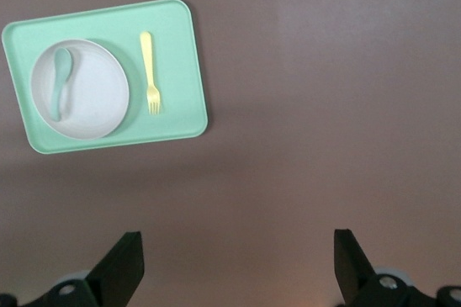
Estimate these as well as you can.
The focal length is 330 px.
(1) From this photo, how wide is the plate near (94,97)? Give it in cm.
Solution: 19.4 cm
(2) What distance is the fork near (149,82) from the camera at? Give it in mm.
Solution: 636 mm
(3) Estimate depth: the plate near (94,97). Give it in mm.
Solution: 647 mm
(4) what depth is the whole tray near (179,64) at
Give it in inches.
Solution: 24.7 in
